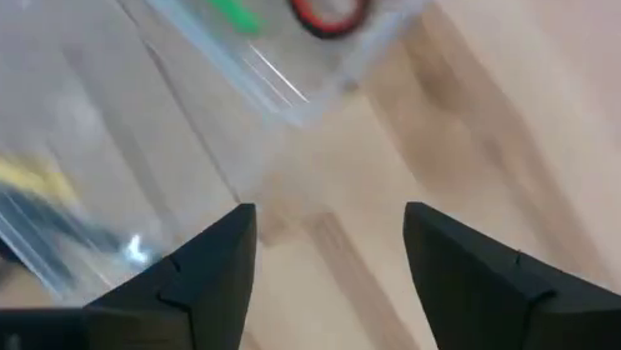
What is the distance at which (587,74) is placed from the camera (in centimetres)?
19.6

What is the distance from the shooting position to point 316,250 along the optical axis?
0.217 m

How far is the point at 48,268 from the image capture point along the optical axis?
0.777ft

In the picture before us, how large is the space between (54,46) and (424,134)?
213mm

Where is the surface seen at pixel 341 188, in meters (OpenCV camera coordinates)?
(0.016, 0.007, 0.214)

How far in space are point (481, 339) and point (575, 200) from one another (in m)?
0.162

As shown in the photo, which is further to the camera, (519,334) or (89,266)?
(89,266)

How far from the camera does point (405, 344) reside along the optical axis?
216 millimetres

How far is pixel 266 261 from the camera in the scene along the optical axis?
0.221 meters

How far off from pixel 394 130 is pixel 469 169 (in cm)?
4.2

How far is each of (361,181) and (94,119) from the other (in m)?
0.155

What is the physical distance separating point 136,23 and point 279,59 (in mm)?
84

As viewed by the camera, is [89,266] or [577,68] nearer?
[577,68]

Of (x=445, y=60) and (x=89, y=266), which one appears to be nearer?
(x=445, y=60)

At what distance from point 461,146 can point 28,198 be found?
0.807 ft

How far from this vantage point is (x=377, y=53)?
0.677 feet

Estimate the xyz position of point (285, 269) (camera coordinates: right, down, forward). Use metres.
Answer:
(-0.013, 0.050, 0.220)

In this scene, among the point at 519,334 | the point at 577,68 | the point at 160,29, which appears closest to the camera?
the point at 519,334

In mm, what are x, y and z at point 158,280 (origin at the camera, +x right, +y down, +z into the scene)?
(-24, 17, 65)

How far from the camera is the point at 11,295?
241 millimetres

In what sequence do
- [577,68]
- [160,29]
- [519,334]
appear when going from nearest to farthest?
[519,334], [577,68], [160,29]

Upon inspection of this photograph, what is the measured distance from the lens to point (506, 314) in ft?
0.221

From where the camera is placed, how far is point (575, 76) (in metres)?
0.197
